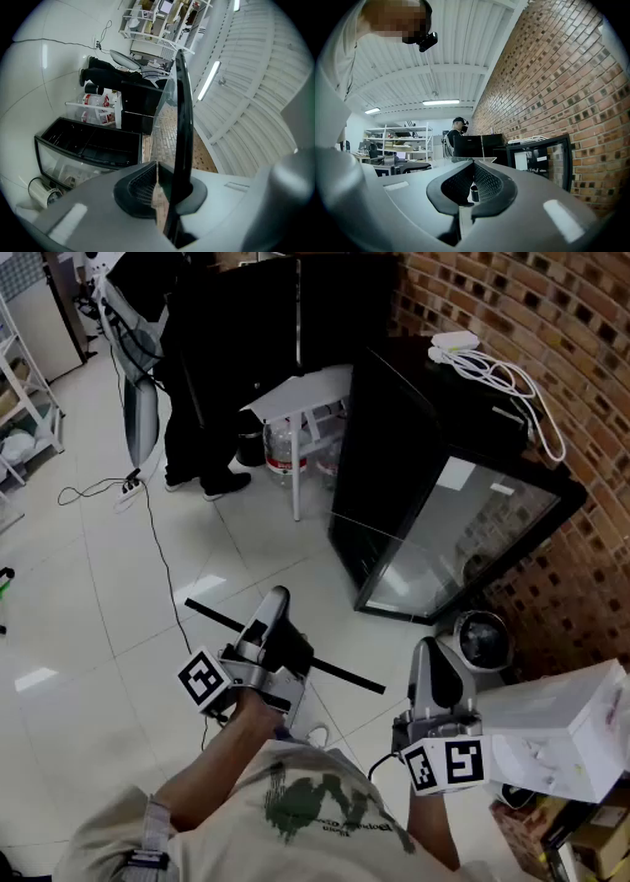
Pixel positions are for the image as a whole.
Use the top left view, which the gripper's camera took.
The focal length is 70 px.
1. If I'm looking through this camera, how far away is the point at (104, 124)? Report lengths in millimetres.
The point at (104, 124) sits about 850mm away.
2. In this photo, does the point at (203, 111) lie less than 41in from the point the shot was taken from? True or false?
False
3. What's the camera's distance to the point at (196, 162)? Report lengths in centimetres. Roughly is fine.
109cm or so.
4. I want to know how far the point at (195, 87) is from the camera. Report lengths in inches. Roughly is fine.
105in or so.
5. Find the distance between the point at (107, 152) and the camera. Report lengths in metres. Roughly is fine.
Depth: 0.74m.
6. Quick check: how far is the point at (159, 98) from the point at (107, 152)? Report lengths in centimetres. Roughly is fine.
Just about 84cm.
